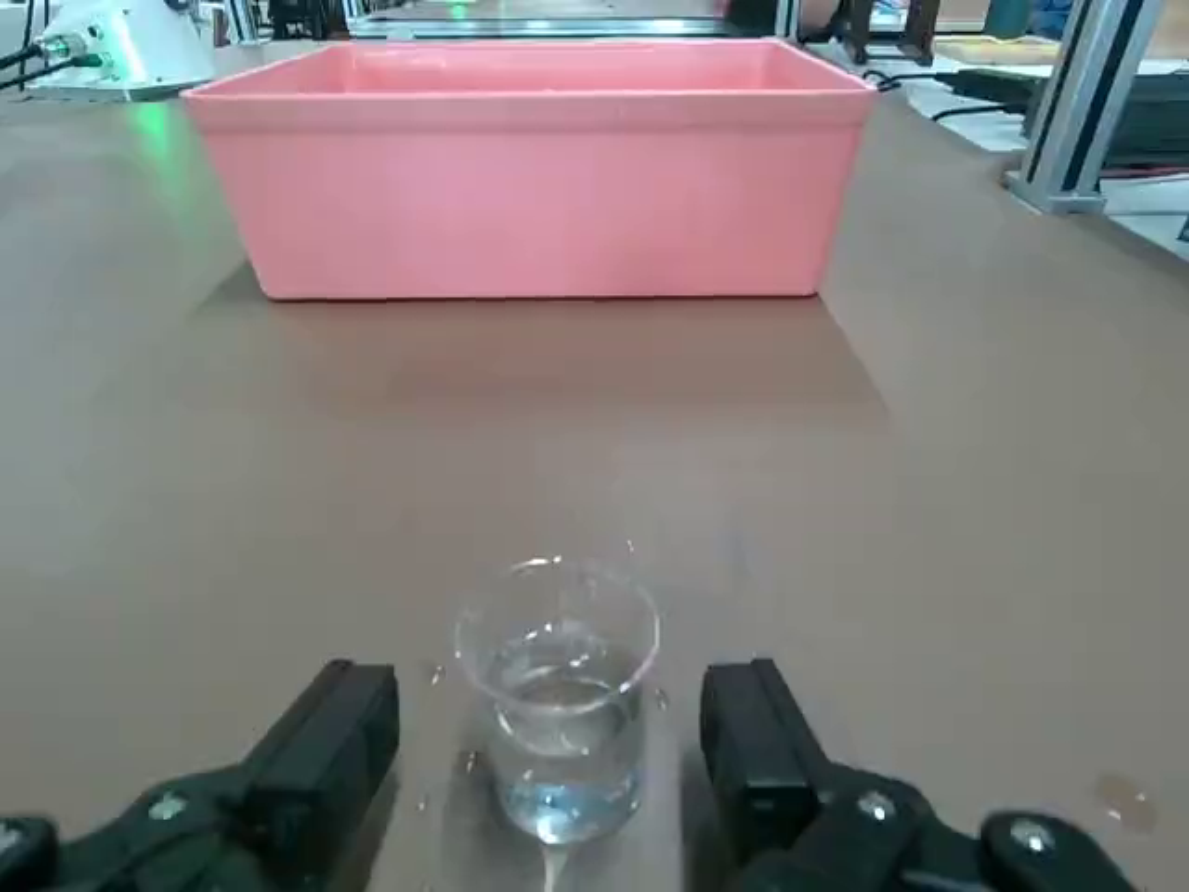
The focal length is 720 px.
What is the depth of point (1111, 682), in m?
0.184
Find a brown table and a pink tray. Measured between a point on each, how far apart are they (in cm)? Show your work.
Brown table: at (966, 484), depth: about 25.3 cm
Pink tray: at (530, 177), depth: about 34.0 cm
Gap across the image: about 21.6 cm
Depth gap = 34.0 - 25.3 = 8.7 cm
Total distance = sqrt(gap across the image^2 + depth gap^2) = sqrt(21.6^2 + 8.7^2) = 23.3 cm
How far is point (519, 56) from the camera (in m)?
0.513
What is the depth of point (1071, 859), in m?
0.085
